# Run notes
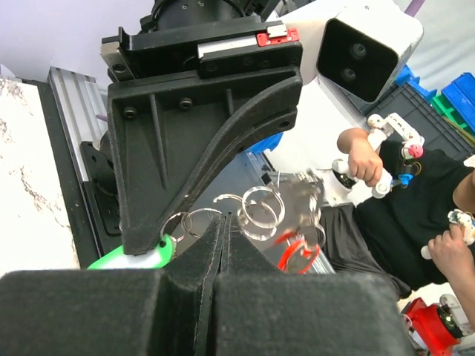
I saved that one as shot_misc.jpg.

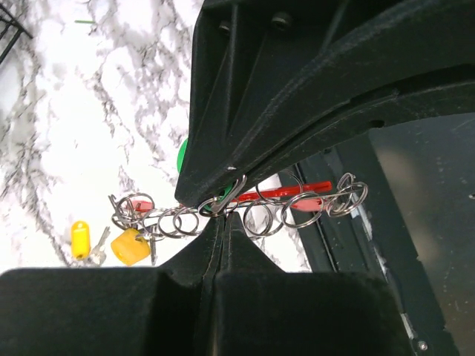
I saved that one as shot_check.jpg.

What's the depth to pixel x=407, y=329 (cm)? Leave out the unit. 40.5
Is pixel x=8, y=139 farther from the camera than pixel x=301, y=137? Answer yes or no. yes
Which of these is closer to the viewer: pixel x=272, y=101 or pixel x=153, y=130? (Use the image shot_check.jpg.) pixel x=272, y=101
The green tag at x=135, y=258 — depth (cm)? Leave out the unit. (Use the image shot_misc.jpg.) 14.2
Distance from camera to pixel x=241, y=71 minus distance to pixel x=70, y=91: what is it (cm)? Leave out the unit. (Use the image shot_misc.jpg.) -46.3
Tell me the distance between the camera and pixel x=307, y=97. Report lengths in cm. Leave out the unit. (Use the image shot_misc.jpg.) 242.4
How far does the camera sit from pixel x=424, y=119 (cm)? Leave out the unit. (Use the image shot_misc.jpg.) 183.3
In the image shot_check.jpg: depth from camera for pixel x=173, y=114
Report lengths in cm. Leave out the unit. 42.1
